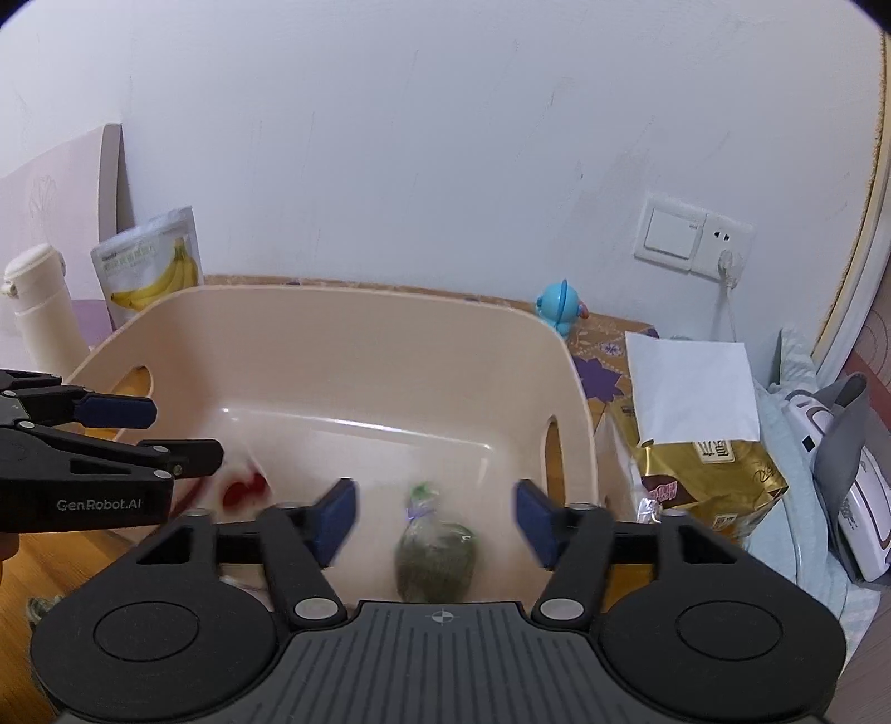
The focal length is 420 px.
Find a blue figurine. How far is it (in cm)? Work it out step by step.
Location: (558, 305)
Edge pixels: (544, 290), (574, 320)
Size in pixels = √((574 − 544)² + (320 − 290)²) = 42 px
Real size ≈ 4.7 cm
Distance = focal length × real size ÷ size in pixels = 420 × 4.7 ÷ 42 = 47.0 cm
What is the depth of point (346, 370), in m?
0.31
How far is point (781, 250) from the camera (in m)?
0.42
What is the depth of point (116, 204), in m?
0.50
